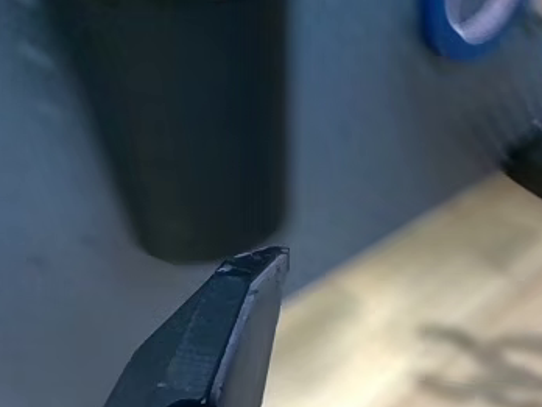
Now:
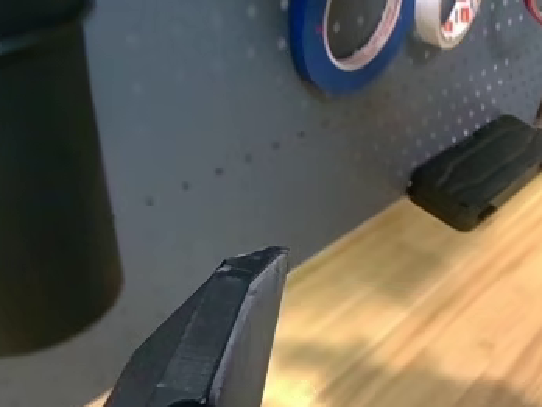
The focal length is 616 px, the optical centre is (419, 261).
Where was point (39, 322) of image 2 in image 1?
[220, 237]
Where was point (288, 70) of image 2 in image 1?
[410, 35]
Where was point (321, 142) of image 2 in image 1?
[432, 109]
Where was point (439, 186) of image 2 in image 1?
[535, 159]
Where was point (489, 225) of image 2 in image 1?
out of view
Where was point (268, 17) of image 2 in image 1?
out of view
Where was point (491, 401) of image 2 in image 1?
out of view
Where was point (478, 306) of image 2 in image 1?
out of view
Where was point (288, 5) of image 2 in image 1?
out of view
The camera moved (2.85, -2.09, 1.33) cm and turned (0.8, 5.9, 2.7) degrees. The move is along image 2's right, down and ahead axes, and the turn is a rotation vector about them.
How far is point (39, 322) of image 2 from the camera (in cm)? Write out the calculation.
Match in image 1: (220, 237)
Lens distortion: small
Without the rotation = (220, 237) rotated by (-0.8, -5.9, -2.7) degrees = (147, 256)
Parallax in x = 147 − 39 = 108 px
Pixels from centre = 147 − 419 = -272 px
Depth = (focal length × move right − pixels from centre × move ahead) ÷ parallax = (616 × 2.85 − (-272) × 1.33) ÷ 108 = (1755.6 − (-361.76)) ÷ 108 = 2117.36 ÷ 108 = 19.6 cm
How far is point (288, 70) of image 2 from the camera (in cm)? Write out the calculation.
Match in image 1: (410, 35)
Lens distortion: small
Without the rotation = (410, 35) rotated by (-0.8, -5.9, -2.7) degrees = (336, 45)
Parallax in x = 336 − 288 = 48 px
Pixels from centre = 336 − 419 = -83 px
Depth = (focal length × move right − pixels from centre × move ahead) ÷ parallax = (616 × 2.85 − (-83) × 1.33) ÷ 48 = (1755.6 − (-110.39)) ÷ 48 = 1865.99 ÷ 48 = 38.9 cm
